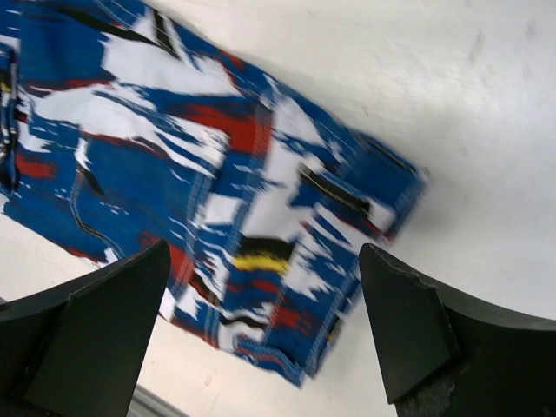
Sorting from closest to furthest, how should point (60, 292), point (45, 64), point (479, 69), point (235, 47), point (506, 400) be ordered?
point (506, 400)
point (60, 292)
point (479, 69)
point (235, 47)
point (45, 64)

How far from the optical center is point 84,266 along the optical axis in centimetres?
35.6

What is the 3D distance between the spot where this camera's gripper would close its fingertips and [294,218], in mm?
71

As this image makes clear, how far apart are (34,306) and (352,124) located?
0.19 meters

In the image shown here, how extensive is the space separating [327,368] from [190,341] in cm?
13.3

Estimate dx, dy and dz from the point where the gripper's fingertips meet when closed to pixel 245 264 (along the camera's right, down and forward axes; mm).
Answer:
(-17, 19, 88)

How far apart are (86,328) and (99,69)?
23.8 centimetres

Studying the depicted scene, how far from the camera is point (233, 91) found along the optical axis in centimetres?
21.5

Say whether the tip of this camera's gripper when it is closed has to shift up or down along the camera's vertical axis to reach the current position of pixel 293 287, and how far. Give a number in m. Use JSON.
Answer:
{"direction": "down", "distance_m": 0.033}

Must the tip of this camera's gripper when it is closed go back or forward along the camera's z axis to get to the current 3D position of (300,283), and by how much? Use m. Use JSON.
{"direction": "forward", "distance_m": 0.077}

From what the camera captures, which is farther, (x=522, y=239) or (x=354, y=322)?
(x=354, y=322)

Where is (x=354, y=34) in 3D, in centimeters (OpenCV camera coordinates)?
(4.5, -10.7, 20.1)

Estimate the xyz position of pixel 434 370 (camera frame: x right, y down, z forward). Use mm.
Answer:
(38, 38, 82)

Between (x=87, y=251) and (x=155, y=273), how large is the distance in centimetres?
22.6

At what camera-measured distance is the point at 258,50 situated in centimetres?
22.6

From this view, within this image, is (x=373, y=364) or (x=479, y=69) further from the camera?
(x=373, y=364)

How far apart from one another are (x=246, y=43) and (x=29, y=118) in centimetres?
22.4

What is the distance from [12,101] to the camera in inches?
12.38

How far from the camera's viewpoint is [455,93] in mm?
187

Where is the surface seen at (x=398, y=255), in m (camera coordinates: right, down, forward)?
(0.078, 0.027, 0.221)

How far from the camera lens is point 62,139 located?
0.984 feet

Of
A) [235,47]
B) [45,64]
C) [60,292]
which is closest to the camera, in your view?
[60,292]

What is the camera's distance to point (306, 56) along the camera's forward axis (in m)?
0.21

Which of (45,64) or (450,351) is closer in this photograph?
(450,351)

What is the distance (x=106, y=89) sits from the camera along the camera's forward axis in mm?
258

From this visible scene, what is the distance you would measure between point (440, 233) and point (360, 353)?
10.7 cm

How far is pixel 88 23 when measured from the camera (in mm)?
253
